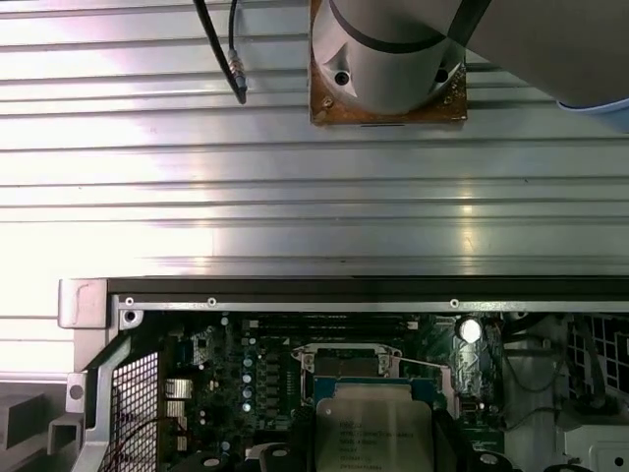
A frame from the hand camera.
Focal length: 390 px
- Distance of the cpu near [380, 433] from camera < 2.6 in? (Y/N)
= N
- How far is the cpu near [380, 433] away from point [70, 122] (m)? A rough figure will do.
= 0.43
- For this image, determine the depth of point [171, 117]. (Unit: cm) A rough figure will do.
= 39
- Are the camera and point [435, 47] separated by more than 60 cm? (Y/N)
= N
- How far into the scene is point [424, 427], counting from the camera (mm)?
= 141
